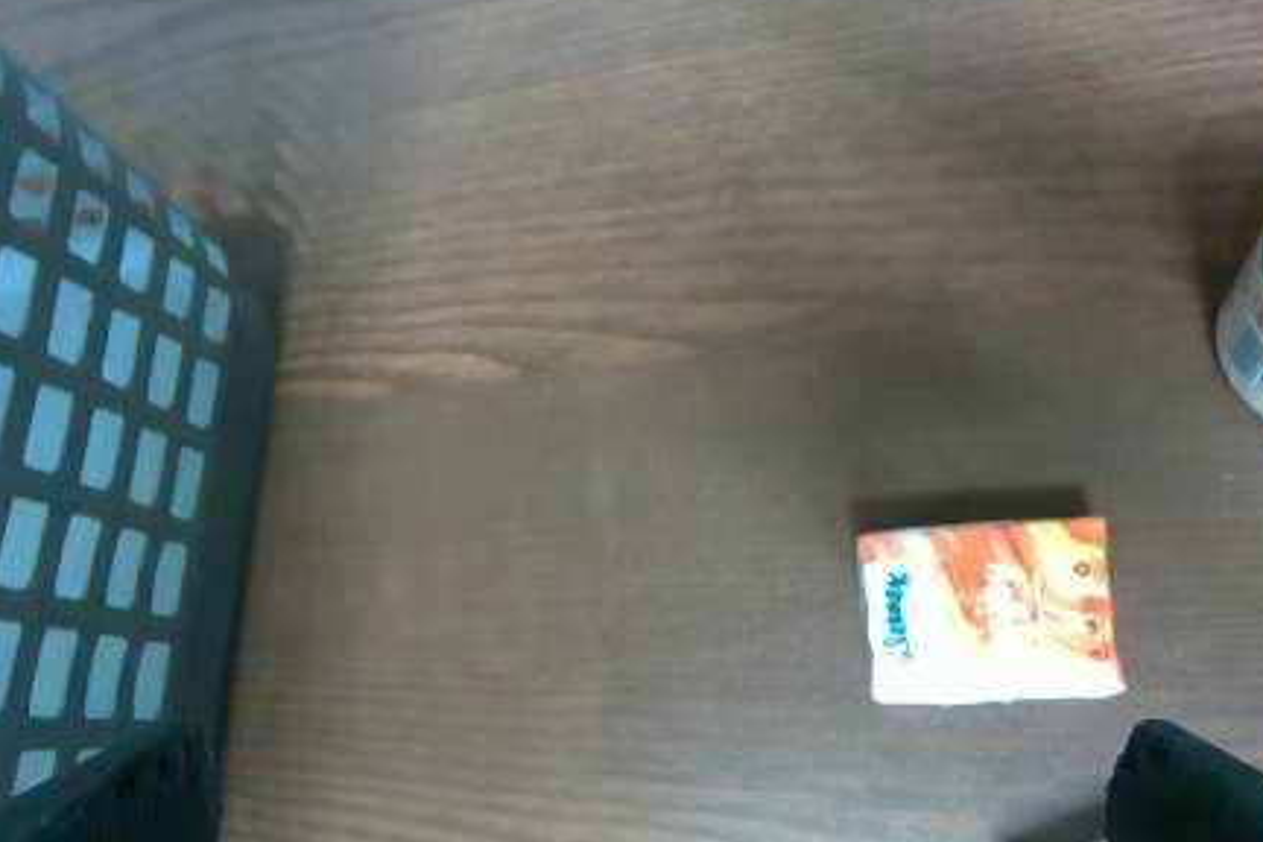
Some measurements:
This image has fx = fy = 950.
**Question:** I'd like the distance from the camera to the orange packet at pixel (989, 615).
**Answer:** Around 279 millimeters.

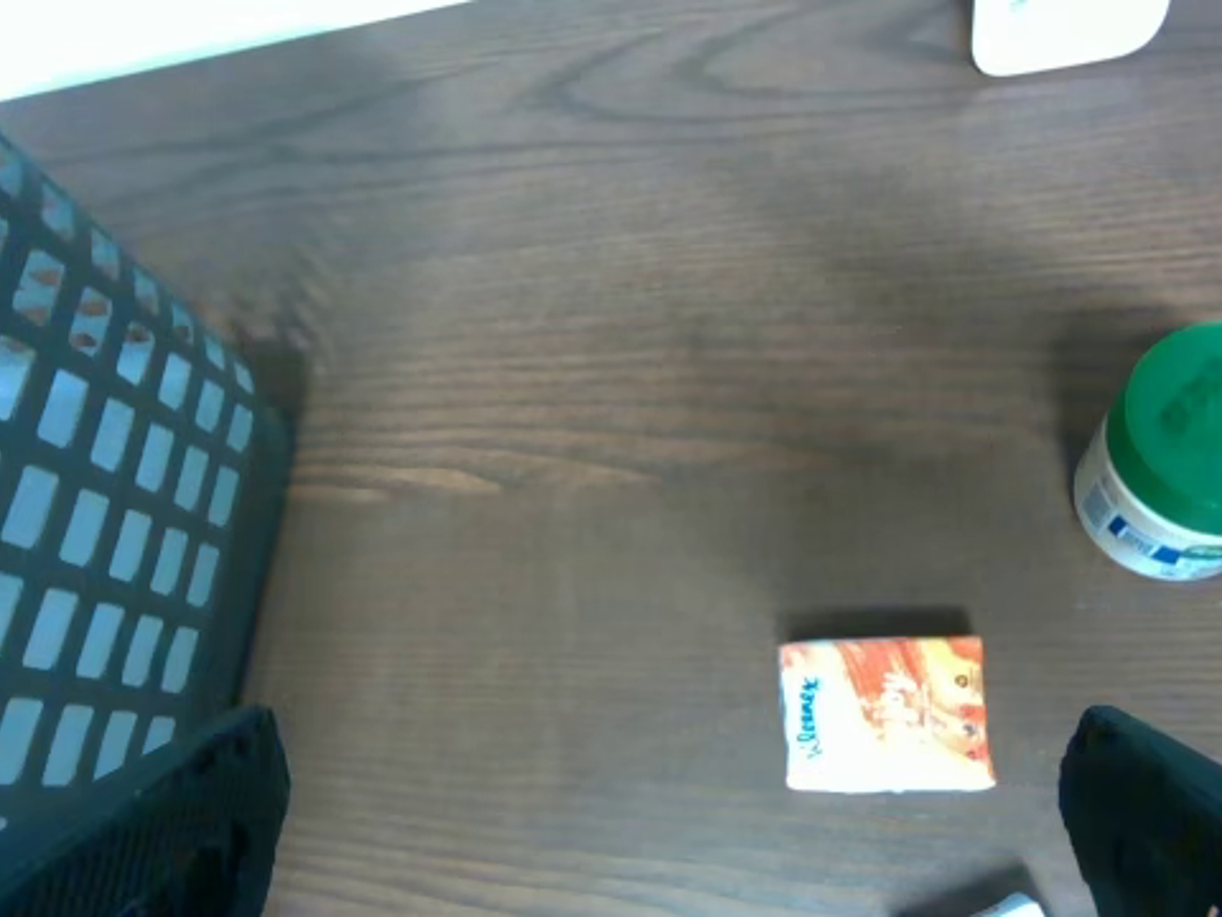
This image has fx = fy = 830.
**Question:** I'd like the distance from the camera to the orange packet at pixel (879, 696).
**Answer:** Around 294 millimeters.

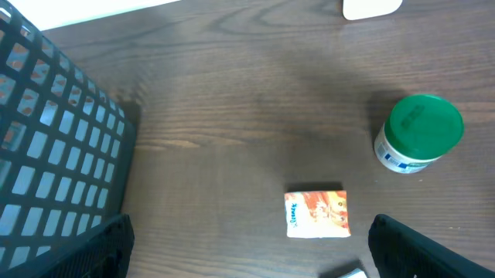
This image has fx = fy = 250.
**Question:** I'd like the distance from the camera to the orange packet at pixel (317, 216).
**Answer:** Around 289 millimeters.

